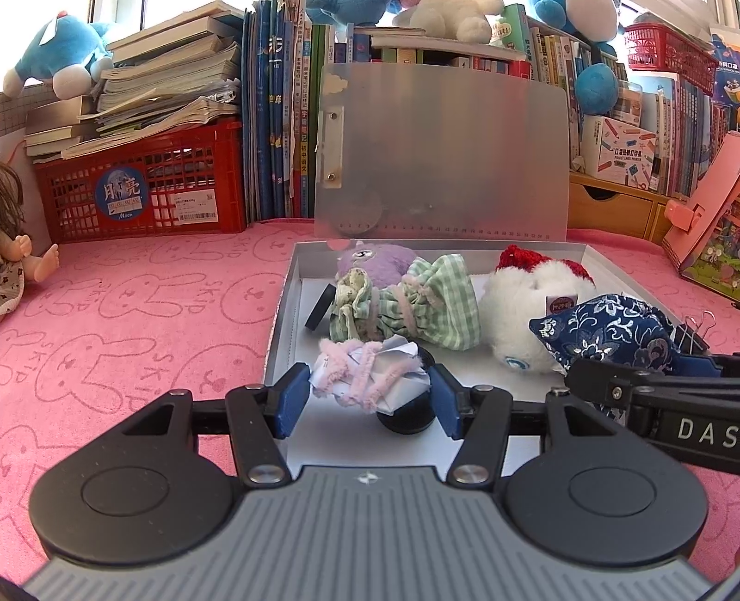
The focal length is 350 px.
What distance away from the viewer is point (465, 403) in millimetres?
103

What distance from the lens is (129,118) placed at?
1.001 ft

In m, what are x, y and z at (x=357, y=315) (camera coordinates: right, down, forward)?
(-0.007, 0.014, 0.200)

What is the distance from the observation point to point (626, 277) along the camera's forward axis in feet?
0.838

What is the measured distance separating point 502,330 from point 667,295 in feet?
0.977

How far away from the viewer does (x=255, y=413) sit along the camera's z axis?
0.280 feet

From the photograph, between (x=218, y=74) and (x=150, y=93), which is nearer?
(x=150, y=93)

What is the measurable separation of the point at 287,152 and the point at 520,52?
0.331 metres

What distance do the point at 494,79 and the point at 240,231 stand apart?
37.0cm

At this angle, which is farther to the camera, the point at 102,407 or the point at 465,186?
the point at 465,186

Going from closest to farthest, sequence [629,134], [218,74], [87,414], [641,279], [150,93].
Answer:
[87,414], [150,93], [218,74], [641,279], [629,134]

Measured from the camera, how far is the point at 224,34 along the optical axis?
0.300m

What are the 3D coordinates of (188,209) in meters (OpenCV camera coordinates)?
(-0.232, -0.104, 0.391)

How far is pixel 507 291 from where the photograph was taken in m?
0.208

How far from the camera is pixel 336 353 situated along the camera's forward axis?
0.153 m

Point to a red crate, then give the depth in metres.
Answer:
[139,194], 0.380 metres

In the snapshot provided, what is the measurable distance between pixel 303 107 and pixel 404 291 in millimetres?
291

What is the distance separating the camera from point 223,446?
15.1cm
